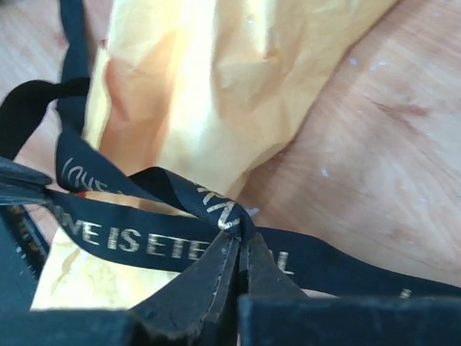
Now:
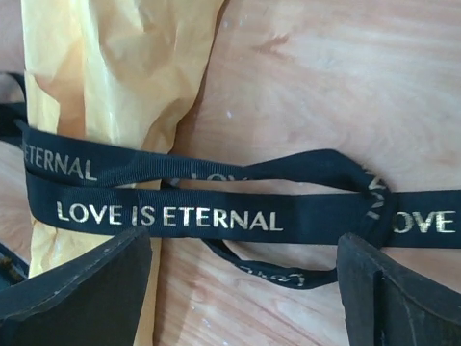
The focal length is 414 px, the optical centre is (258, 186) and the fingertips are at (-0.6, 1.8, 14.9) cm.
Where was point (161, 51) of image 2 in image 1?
[273, 82]
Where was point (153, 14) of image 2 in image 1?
[281, 40]
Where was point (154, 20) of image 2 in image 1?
[279, 46]
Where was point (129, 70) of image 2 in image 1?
[233, 104]
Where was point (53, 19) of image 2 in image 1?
out of view
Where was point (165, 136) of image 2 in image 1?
[244, 177]
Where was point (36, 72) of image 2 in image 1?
[115, 56]
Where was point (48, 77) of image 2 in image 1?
[129, 65]
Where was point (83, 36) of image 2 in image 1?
[183, 28]
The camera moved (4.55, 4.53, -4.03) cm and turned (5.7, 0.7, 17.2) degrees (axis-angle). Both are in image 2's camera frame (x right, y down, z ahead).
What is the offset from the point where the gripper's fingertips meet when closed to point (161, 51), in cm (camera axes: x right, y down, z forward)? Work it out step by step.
In image 1: (273, 82)
Lens distortion: small
Without the rotation = (273, 82) rotated by (-5.7, -0.7, -17.2) degrees = (243, 125)
Shift in x = 243 − 161 = 82 px
Pixels from centre = 243 − 258 = -15 px
Depth = (focal length × move right − pixels from centre × move ahead) ÷ shift = (414 × 4.55 − (-15) × (-4.03)) ÷ 82 = (1883.7 − 60.45) ÷ 82 = 1823.25 ÷ 82 = 22.2 cm
Right of the camera = (x − centre x) × depth ÷ focal length = (161 − 258) × 22.2 ÷ 414 = -5.2 cm
Down from the camera = (y − centre y) × depth ÷ focal length = (51 − 186) × 22.2 ÷ 414 = -7.2 cm
From the fingertips = (right, down, depth) − fingertips = (-5.2, -7.2, 22.2) − (-0.6, 1.8, 14.9) = (-4.6, -9.0, 7.3) cm
Between the fingers? no
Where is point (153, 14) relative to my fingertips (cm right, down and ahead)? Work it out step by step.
In image 1: (281, 40)
Lens distortion: small
Without the rotation = (281, 40) rotated by (-5.7, -0.7, -17.2) degrees = (239, 85)
Shift in x = 239 − 153 = 86 px
Pixels from centre = 239 − 258 = -19 px
Depth = (focal length × move right − pixels from centre × move ahead) ÷ shift = (414 × 4.55 − (-19) × (-4.03)) ÷ 86 = (1883.7 − 76.57) ÷ 86 = 1807.13 ÷ 86 = 21.0 cm
Right of the camera = (x − centre x) × depth ÷ focal length = (153 − 258) × 21.0 ÷ 414 = -5.3 cm
Down from the camera = (y − centre y) × depth ÷ focal length = (14 − 186) × 21.0 ÷ 414 = -8.7 cm
From the fingertips = (right, down, depth) − fingertips = (-5.3, -8.7, 21.0) − (-0.6, 1.8, 14.9) = (-4.7, -10.5, 6.1) cm
Between the fingers? no
